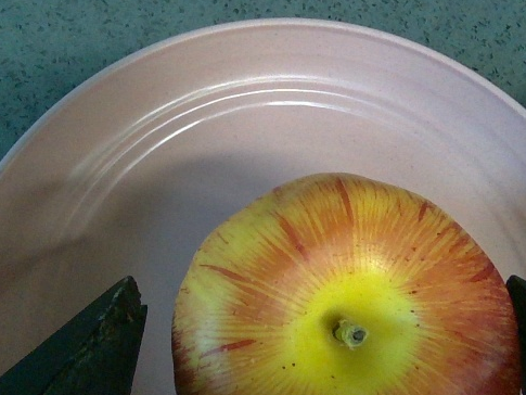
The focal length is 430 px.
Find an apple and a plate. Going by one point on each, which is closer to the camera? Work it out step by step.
Apple: pixel (344, 316), depth ≈ 7.8 cm
Plate: pixel (218, 114), depth ≈ 15.2 cm
Comparison: 7.8 < 15.2
Closer: apple
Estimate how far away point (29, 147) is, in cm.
12.3
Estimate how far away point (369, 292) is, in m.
0.08
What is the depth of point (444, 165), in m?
0.15
